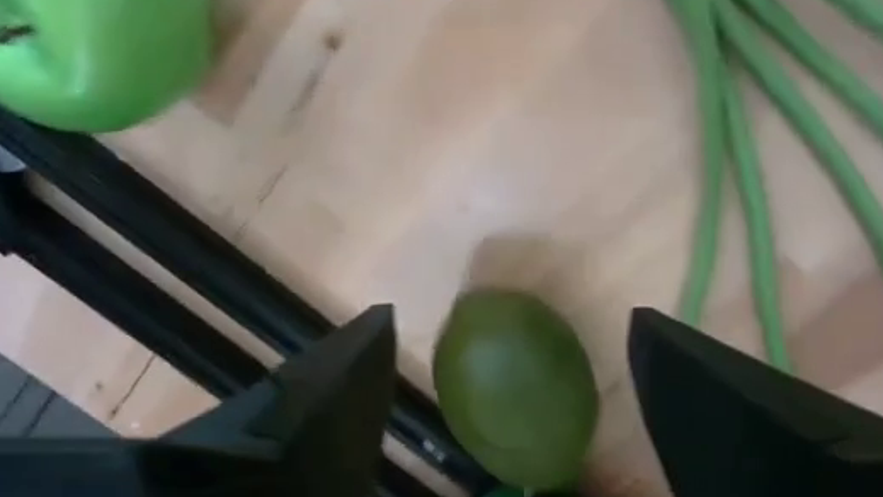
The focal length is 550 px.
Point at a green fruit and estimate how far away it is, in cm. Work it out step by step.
Pixel: (512, 377)
Edges: (434, 361), (595, 415)
Apparent size = √((595 - 434)² + (415 - 361)²) = 170 px
Real size ≈ 7.0 cm
Depth = focal length × real size / apparent size = 550 × 7.0 / 170 = 22.6 cm
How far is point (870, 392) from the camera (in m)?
0.241
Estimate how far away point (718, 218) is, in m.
0.219
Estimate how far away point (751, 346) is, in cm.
24.2
